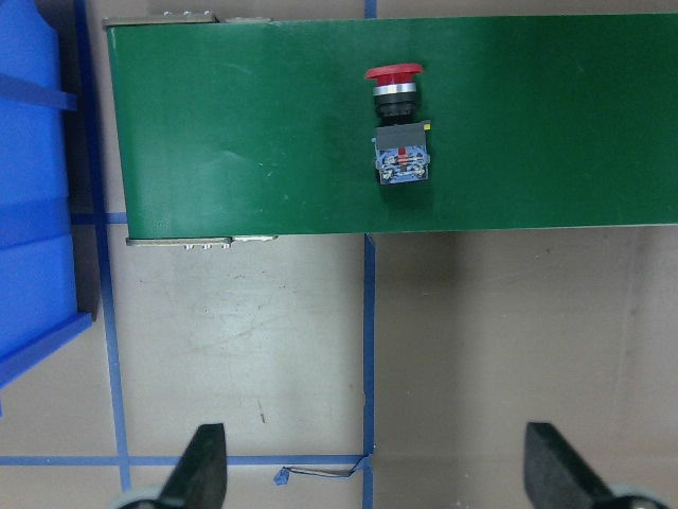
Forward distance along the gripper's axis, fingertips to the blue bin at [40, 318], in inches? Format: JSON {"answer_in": 9}
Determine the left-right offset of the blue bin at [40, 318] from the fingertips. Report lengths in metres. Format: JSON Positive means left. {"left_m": 0.25}
